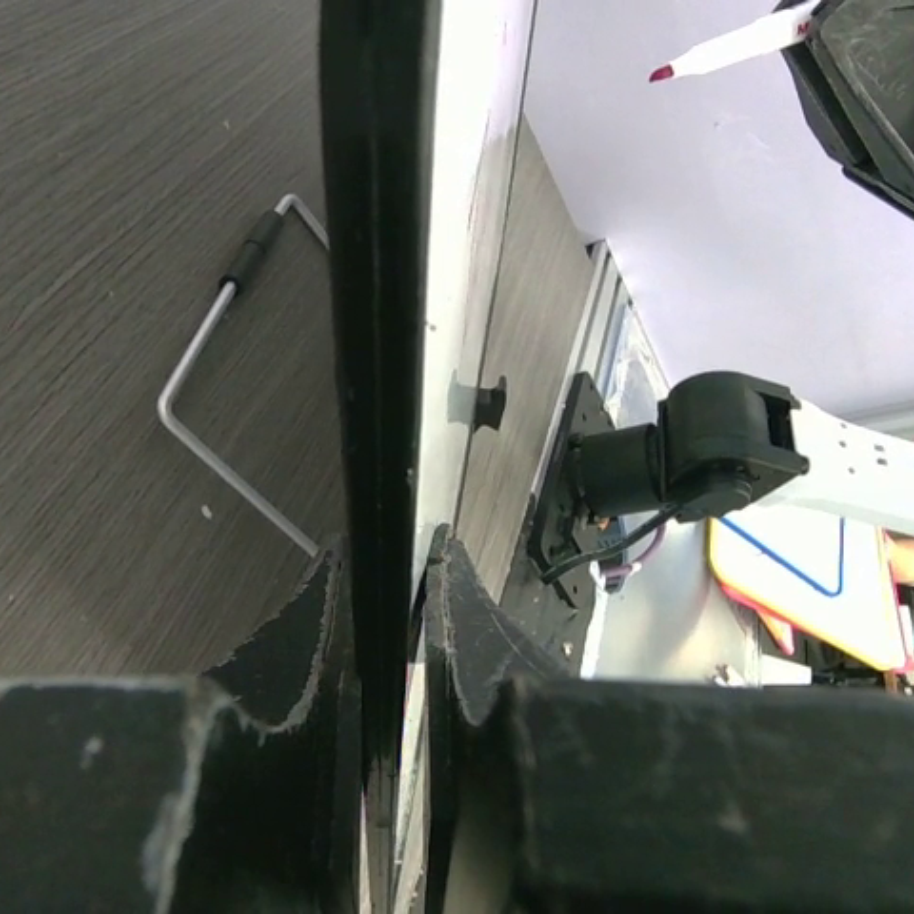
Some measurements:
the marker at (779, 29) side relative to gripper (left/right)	right
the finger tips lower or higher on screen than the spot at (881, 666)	higher
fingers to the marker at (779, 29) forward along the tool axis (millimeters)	154
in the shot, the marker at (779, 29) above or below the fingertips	above
